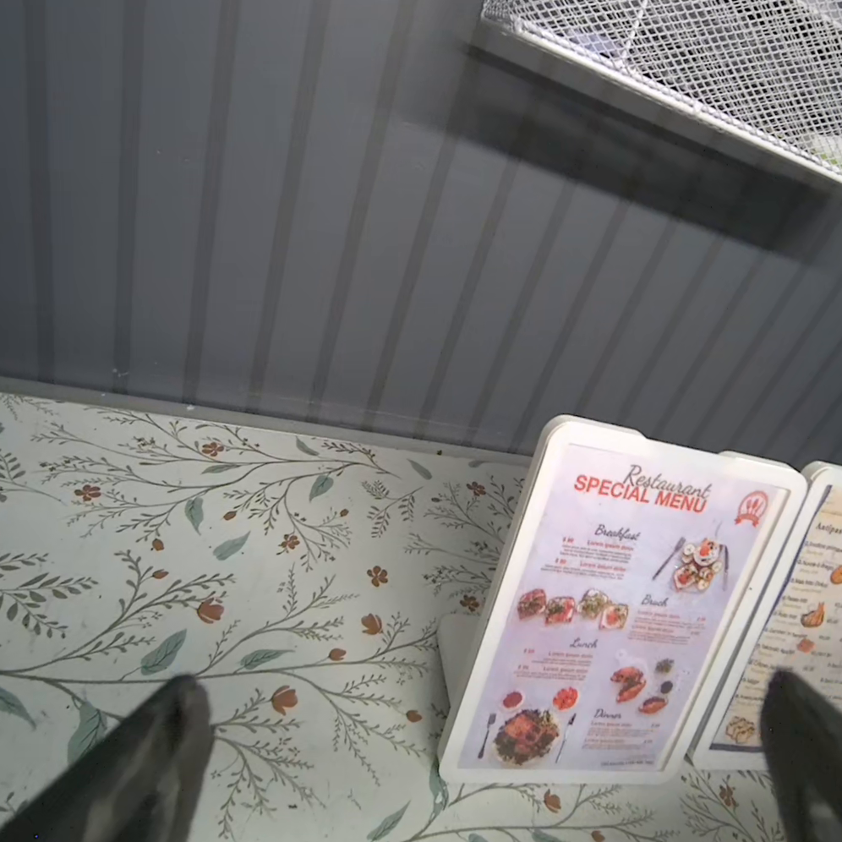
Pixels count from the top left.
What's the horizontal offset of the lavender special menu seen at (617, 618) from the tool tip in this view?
My estimate is 77mm right.

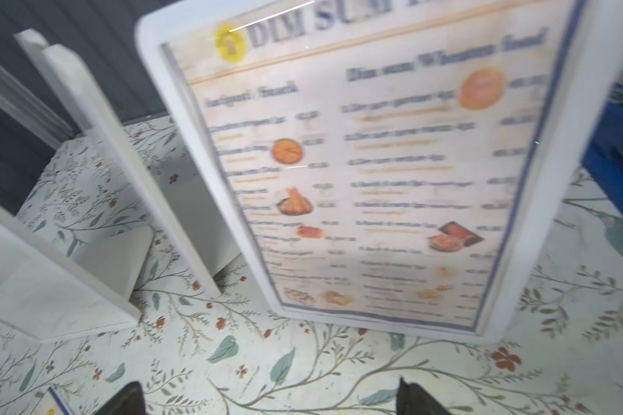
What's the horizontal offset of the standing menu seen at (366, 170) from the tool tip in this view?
My estimate is 43mm right.

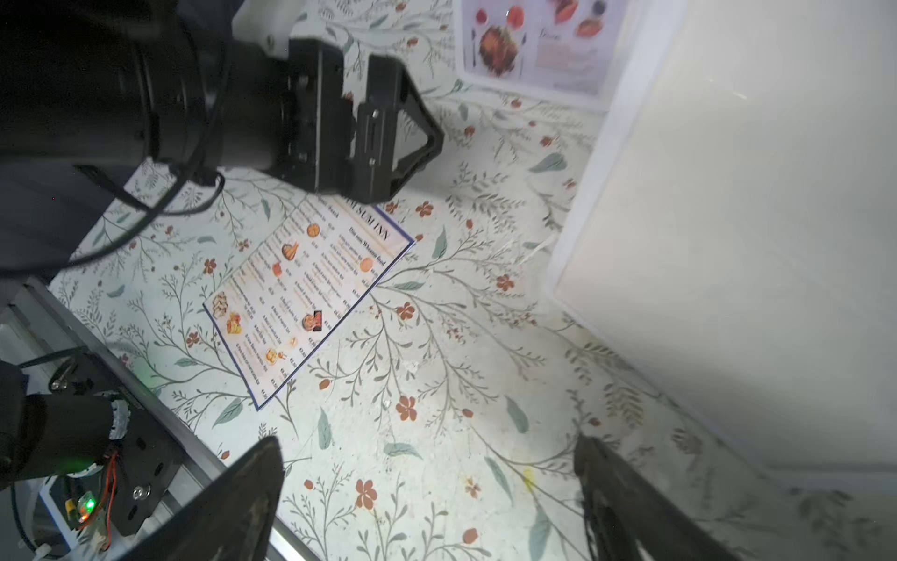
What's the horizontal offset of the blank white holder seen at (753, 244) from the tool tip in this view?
My estimate is 124mm right.

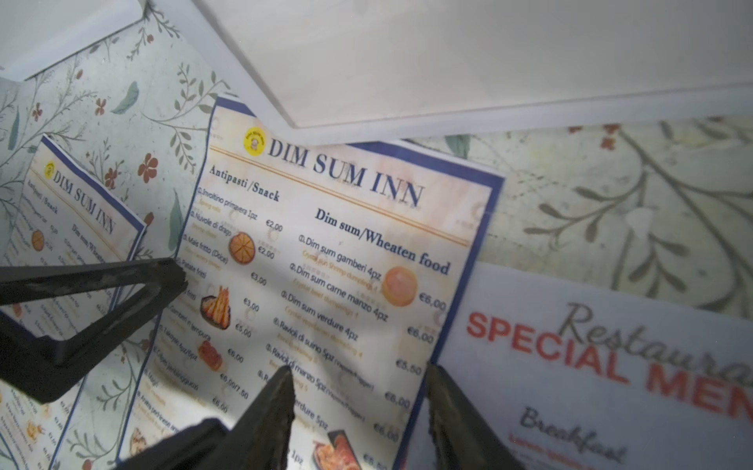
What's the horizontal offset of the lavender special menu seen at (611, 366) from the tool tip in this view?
My estimate is 74mm right.

